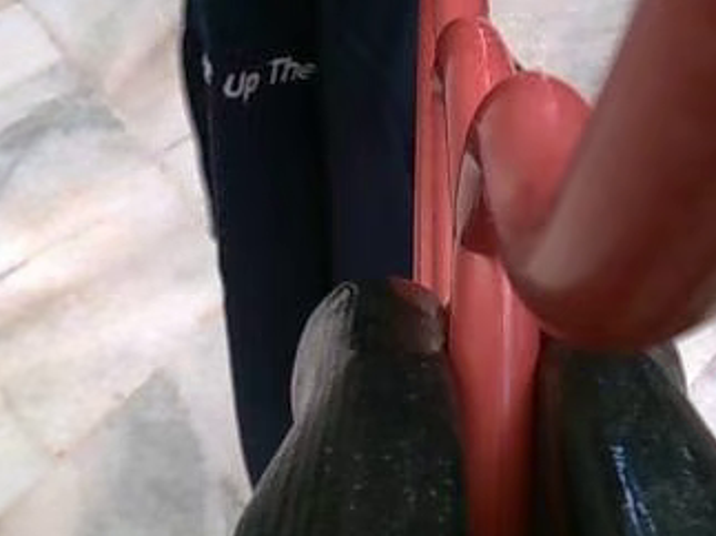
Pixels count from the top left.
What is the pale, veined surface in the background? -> It looks like a marble-patterned tiled floor.
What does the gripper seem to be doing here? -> Gripping a red handle or bar
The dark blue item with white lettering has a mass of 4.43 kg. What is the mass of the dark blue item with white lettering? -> The dark blue item has a mass of 4.43 kg.
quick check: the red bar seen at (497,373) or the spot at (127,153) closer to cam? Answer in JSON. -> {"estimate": "red bar seen at (497,373)"}
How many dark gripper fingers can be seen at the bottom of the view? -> Two
